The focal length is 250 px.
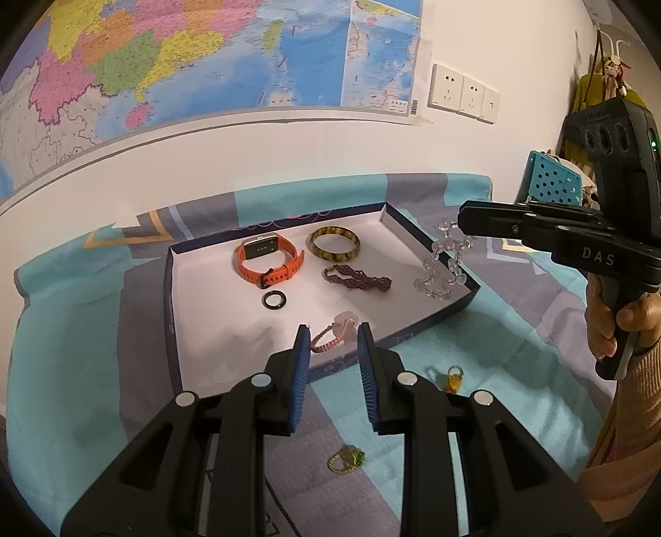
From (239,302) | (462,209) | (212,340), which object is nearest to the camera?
(462,209)

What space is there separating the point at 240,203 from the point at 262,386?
11.59 inches

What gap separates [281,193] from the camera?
345mm

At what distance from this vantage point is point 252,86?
0.247 m

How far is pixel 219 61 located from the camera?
20.6cm

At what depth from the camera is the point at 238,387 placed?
0.239 ft

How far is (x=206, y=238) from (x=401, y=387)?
0.861 ft

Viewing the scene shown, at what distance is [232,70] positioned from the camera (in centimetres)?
22.1

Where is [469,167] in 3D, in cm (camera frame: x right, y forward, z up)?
(33.6, 52.0, 24.2)

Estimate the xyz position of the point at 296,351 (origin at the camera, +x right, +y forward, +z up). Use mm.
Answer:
(-14, 96, -34)

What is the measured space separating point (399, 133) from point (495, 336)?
0.352 meters

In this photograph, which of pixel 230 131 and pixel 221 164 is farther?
pixel 221 164

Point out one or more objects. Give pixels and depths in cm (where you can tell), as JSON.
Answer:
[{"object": "pink cord bracelet", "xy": [331, 337]}, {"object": "counter", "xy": [517, 364], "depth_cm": 20.0}, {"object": "clear bead bracelet", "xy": [442, 264]}]

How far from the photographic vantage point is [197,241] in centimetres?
26.0

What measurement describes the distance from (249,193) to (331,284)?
17.7 centimetres

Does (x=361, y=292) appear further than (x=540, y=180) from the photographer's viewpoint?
No

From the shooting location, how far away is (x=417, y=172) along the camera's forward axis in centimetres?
45.8

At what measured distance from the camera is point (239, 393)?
70 millimetres
